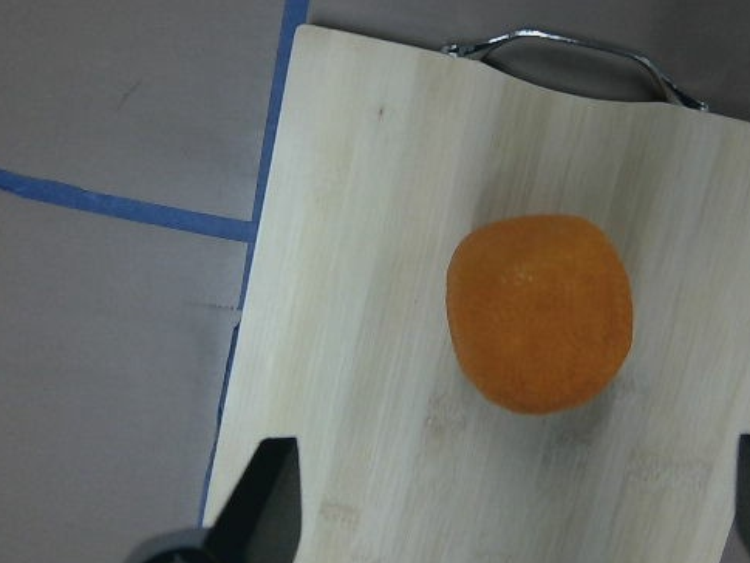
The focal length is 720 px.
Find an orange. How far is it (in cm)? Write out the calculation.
Pixel: (538, 305)
Endpoints: (449, 324), (631, 303)
Size in the image = √((631 − 449)² + (324 − 303)²) = 183 px
True size ≈ 6.3 cm
Distance from the camera = focal length × true size ÷ size in the image = 720 × 6.3 ÷ 183 = 24.8 cm
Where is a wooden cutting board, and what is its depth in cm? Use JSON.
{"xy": [409, 146], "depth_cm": 28.4}
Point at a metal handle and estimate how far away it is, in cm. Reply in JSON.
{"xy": [477, 50], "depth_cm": 28.5}
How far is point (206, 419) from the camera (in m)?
0.32
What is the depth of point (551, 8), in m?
0.28
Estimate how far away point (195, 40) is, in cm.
28.9
